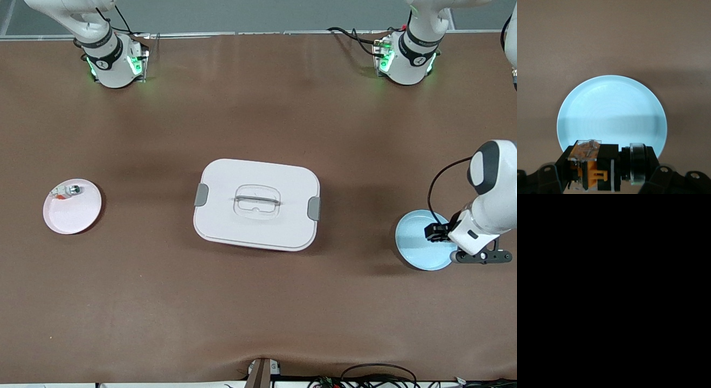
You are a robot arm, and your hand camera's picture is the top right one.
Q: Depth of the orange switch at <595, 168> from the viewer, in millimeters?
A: about 124 millimeters
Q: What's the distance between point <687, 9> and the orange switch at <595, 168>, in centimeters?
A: about 26.5 centimeters
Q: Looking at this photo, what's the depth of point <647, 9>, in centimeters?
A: about 24.8 centimeters
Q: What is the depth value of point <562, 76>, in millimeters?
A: about 270 millimeters
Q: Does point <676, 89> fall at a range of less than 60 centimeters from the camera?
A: yes
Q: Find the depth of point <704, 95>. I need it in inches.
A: about 10.4 inches
